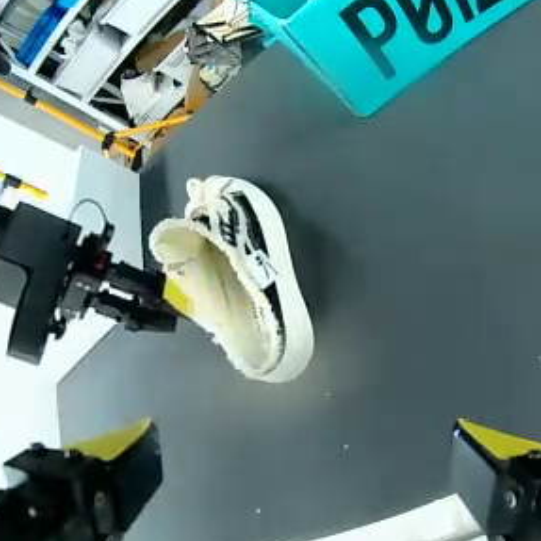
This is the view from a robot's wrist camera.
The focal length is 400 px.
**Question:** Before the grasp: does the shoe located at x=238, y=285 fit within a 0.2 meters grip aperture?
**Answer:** Yes

